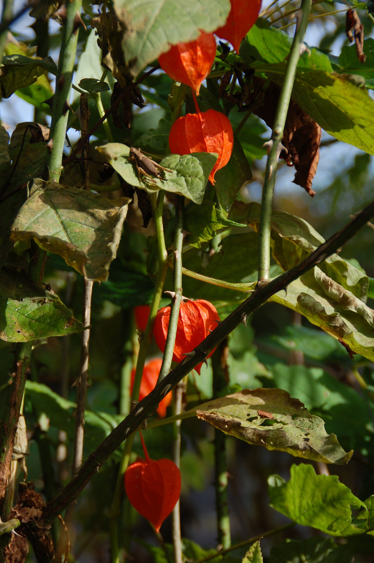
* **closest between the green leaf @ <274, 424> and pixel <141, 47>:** Pixel <141, 47>
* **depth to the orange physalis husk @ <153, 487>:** 17 in
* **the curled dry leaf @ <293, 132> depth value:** 18 in
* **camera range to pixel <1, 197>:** 16 in
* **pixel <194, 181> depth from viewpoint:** 14 in
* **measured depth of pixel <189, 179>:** 15 in
